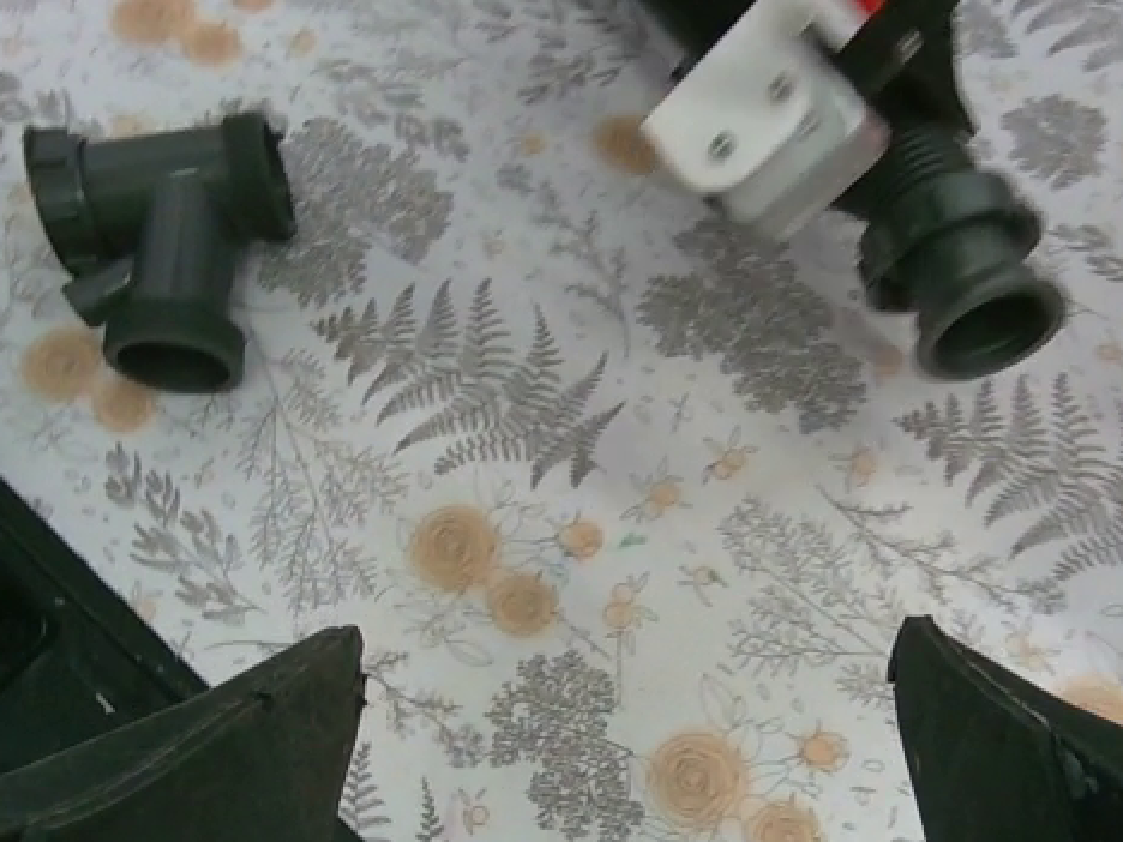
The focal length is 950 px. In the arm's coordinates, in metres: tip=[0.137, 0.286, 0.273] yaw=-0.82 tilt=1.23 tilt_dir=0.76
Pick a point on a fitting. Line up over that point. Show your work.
Fitting: pixel (152, 217)
Spot straight below the gripper: (636, 790)
Offset right in the picture ~ -0.220 m
Offset up in the picture ~ 0.244 m
Picture right, in the arm's axes = (cos(yaw), sin(yaw)) = (cos(-0.82), sin(-0.82)) = (0.682, -0.731)
Picture up, in the arm's axes = (-sin(yaw), cos(yaw)) = (0.731, 0.682)
Move = offset right * picture right + offset up * picture up = -0.220 * (0.682, -0.731) + 0.244 * (0.731, 0.682) = (0.028, 0.327) m
Target = tip + move = (0.137, 0.286) + (0.028, 0.327) = (0.165, 0.613) m
Distance to move = sqrt(0.028**2 + 0.327**2) = 0.328 m
Already lined up (within 0.02 m)? 0.328 >= 0.02, so no
